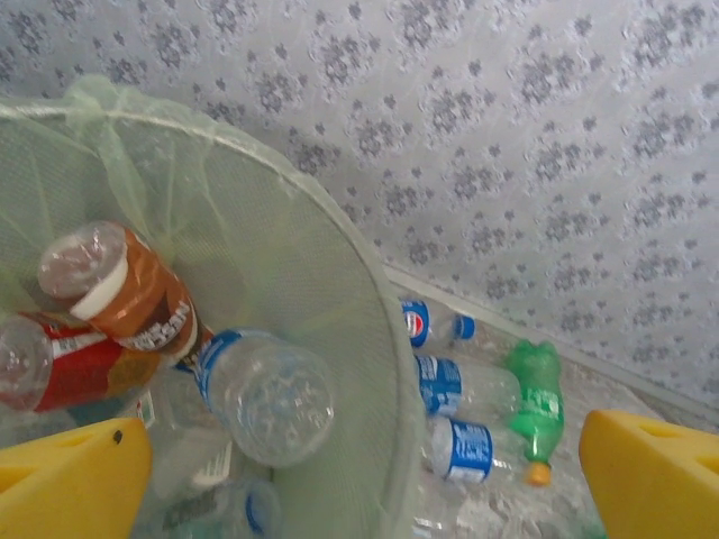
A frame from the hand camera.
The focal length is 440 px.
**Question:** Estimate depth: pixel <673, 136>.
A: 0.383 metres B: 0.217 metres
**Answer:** A

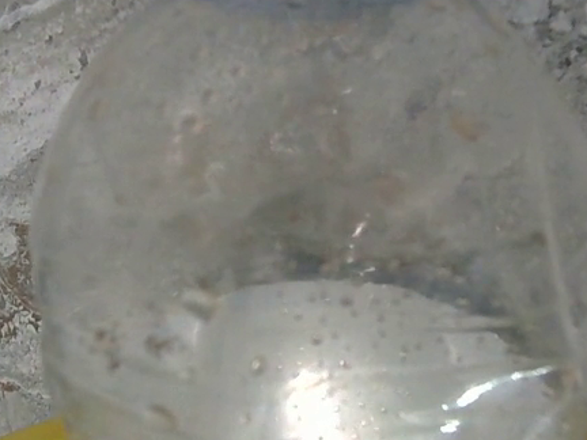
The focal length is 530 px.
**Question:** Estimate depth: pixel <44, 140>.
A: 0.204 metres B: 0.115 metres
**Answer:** B

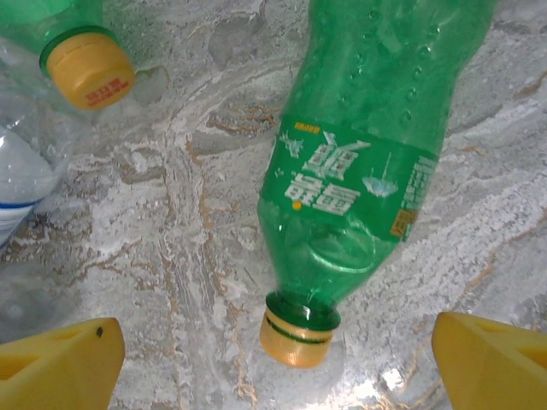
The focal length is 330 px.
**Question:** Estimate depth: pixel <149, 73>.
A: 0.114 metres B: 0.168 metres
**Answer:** B

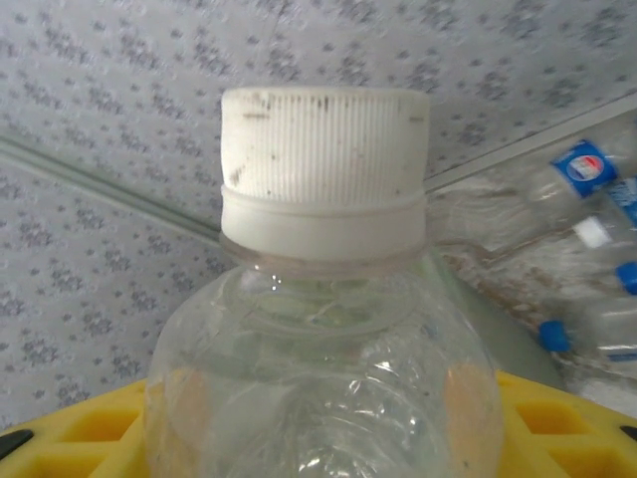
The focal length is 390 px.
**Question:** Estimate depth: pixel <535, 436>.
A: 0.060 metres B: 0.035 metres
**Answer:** A

